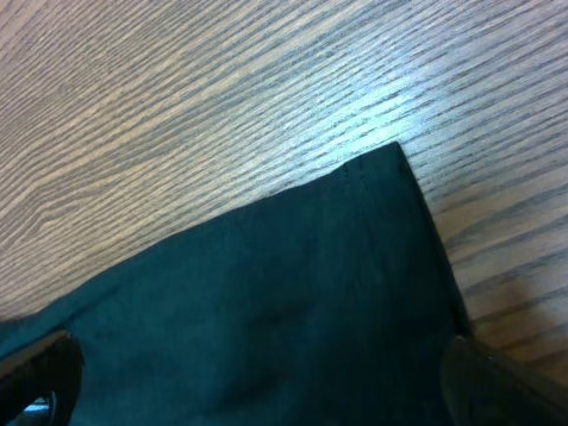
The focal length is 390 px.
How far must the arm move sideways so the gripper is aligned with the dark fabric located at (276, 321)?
Right: 0.007 m.
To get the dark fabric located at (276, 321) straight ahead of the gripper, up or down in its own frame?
Down.
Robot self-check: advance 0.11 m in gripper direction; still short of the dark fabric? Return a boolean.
False
